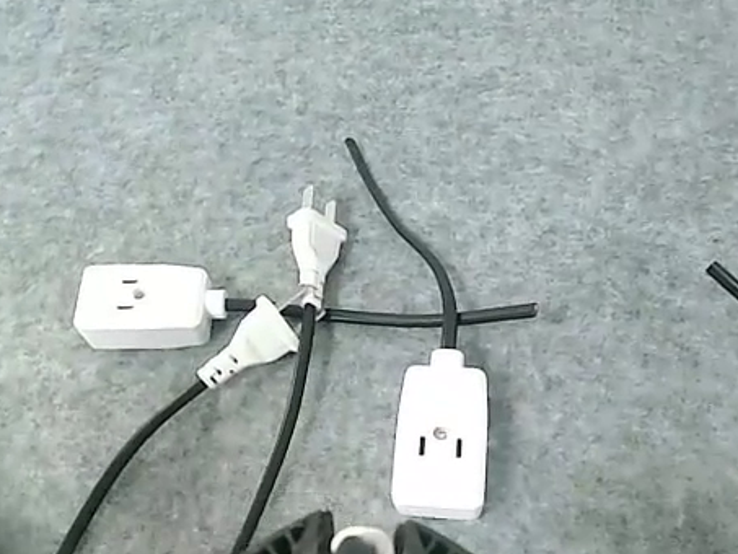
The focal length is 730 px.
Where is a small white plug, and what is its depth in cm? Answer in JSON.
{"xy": [318, 237], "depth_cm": 29.3}
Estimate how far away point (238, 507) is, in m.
0.27
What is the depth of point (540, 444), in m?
0.25
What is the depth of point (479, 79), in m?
0.34
